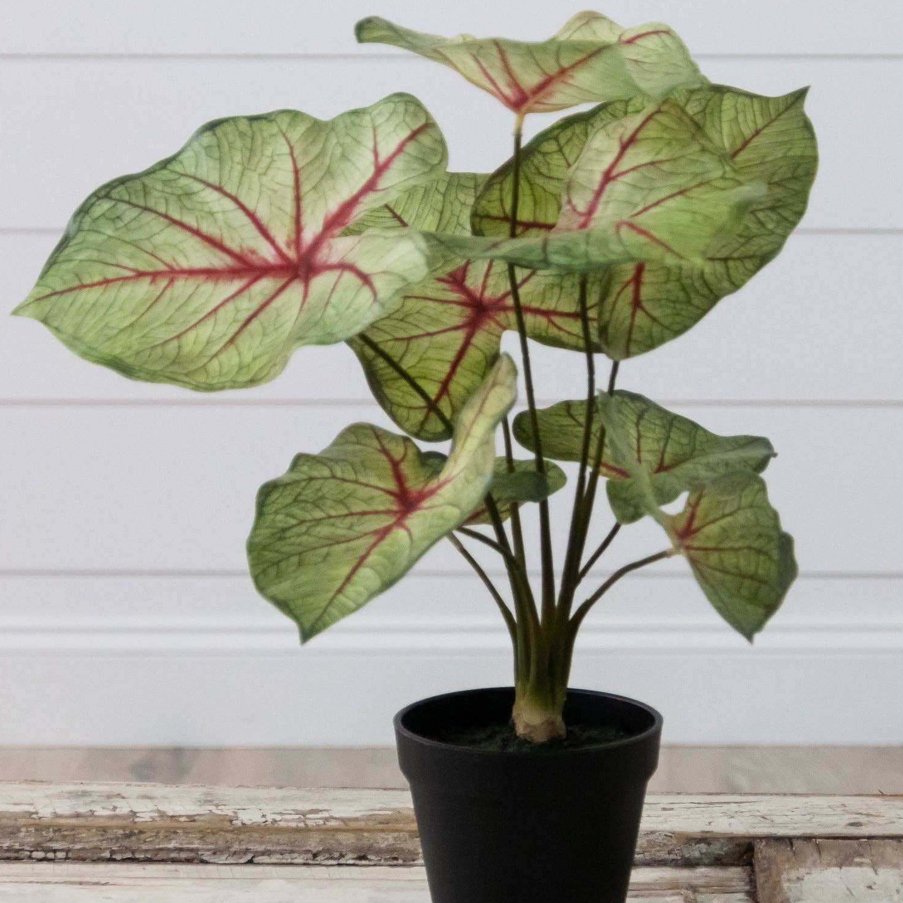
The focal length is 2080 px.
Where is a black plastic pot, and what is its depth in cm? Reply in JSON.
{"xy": [528, 827], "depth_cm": 93.0}
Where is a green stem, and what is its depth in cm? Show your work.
Location: (531, 390)
Edge pixels: (520, 114), (550, 621)
Span in the image = sqrt((550 - 520)**2 + (621 - 114)**2) = 508 px
Real span ~ 23.3 cm
Depth = focal length * real span / span in the image = 2080 * 23.3 / 508 = 95.4 cm
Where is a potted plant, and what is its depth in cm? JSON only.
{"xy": [450, 379], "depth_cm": 99.4}
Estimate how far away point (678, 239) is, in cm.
83.7
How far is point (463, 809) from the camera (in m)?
0.94
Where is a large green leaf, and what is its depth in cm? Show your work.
Location: (241, 248)
Edge pixels: (54, 330), (446, 154)
Span in the image = sqrt((446 - 54)**2 + (330 - 154)**2) = 430 px
Real span ~ 18.5 cm
Depth = focal length * real span / span in the image = 2080 * 18.5 / 430 = 89.5 cm
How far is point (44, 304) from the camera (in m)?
0.88
